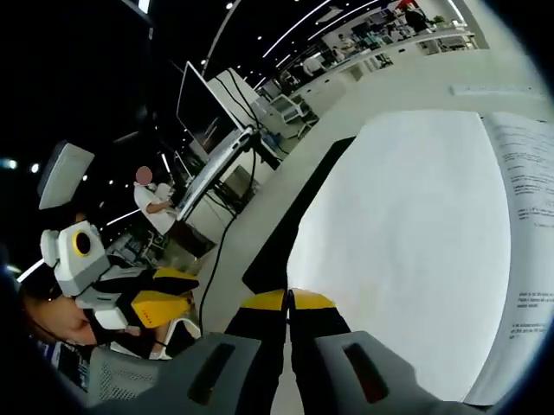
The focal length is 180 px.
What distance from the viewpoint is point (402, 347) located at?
7.5 cm

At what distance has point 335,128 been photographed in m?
0.418

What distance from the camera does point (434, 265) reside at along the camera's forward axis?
96 mm

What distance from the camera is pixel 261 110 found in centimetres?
320.8

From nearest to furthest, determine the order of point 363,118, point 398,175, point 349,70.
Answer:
point 398,175
point 363,118
point 349,70

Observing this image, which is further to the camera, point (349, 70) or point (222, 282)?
point (349, 70)

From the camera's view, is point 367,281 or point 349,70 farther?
point 349,70

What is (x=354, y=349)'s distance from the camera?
54 millimetres

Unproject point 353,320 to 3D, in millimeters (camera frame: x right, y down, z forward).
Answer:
(56, 88, 121)

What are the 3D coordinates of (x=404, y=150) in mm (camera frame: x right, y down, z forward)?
(156, -80, 190)

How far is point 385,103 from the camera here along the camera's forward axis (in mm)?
330

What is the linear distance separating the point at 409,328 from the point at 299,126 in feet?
11.029

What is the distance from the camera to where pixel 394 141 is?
0.215 metres

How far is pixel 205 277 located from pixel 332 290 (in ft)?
0.983

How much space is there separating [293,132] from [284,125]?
228 millimetres

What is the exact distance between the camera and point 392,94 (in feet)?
1.108

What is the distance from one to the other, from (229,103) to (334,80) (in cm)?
259.8
